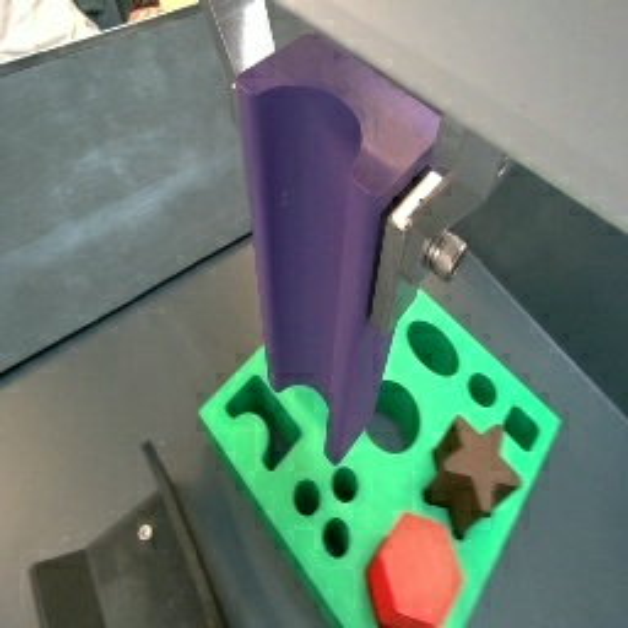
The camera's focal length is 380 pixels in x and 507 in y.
When you look at this picture and think about how far things are from the camera, which would you say is nearer, the spot at (197, 381) or the spot at (347, 275)? Answer in a sentence.
=> Comparing the spot at (197, 381) with the spot at (347, 275), the nearer to the camera is the spot at (347, 275).
Estimate depth: the spot at (447, 580). Answer in a sentence.
=> The spot at (447, 580) lies at roughly 9.1 in from the camera.
Guess how far the spot at (77, 594) is from the lens. Tell me briefly.
=> The spot at (77, 594) is at a depth of 11.4 in.
